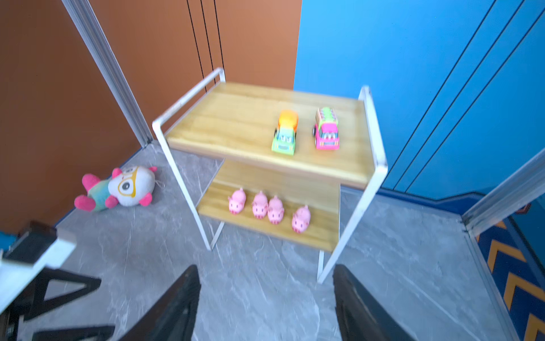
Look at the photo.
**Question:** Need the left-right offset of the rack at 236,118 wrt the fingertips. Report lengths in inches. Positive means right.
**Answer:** -2.1

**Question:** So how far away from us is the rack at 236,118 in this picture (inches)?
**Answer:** 12.3

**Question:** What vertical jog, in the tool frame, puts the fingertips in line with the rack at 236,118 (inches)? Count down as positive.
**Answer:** -0.6

